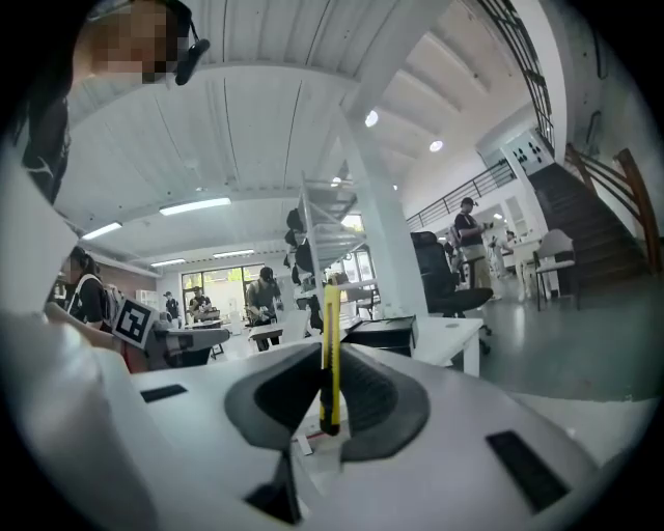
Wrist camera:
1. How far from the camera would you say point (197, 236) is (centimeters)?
316.1 centimeters.
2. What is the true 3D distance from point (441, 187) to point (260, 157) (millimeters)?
6586 millimeters.
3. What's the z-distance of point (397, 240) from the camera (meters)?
1.035 meters.
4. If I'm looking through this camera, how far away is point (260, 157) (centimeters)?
176.0 centimeters.
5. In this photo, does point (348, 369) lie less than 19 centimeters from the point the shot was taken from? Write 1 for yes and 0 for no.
1
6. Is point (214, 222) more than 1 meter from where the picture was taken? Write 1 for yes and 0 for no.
1
